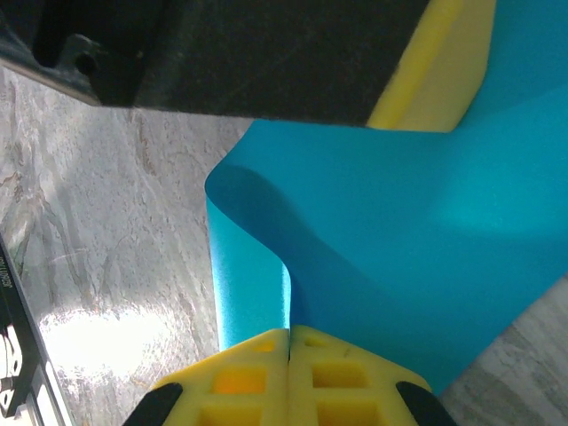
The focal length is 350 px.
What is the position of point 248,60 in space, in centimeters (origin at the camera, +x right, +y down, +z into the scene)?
(-0.5, -2.1, 4.8)

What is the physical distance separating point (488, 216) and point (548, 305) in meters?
0.022

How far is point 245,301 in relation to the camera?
0.122 m

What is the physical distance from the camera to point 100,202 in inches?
7.89

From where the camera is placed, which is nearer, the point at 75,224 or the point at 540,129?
the point at 540,129

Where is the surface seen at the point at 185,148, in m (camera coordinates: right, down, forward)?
(-0.044, -0.028, 0.152)

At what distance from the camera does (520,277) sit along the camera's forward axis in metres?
0.074

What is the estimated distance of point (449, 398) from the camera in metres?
0.082

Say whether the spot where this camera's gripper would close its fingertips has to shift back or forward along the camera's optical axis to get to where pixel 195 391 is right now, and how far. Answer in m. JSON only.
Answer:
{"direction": "back", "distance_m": 0.032}

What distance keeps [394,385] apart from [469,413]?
0.033 metres

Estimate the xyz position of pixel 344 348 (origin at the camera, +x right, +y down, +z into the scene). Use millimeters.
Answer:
(13, 30, 77)

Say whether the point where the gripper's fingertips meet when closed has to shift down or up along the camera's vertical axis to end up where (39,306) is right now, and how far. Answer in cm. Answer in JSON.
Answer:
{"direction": "down", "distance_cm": 3.4}

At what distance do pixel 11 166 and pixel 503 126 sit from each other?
38.8cm

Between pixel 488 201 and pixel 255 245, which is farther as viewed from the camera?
pixel 255 245

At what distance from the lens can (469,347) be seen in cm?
7.9

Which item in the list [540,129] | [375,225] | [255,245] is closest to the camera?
[540,129]

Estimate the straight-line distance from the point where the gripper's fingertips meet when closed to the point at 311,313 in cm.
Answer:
1.5

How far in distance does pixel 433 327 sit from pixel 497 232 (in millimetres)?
27

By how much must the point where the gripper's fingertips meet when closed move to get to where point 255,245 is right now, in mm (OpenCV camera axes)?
(-12, -24, 28)

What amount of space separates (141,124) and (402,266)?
0.147 meters

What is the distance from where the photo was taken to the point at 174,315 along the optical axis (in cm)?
15.2

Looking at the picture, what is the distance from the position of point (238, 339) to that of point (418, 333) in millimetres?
64

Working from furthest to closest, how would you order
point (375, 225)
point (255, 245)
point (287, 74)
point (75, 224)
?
point (75, 224) → point (255, 245) → point (375, 225) → point (287, 74)

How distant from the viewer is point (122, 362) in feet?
0.585

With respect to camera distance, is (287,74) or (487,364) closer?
(287,74)

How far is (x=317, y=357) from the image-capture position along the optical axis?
0.073 meters

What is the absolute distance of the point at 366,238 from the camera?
0.315 feet
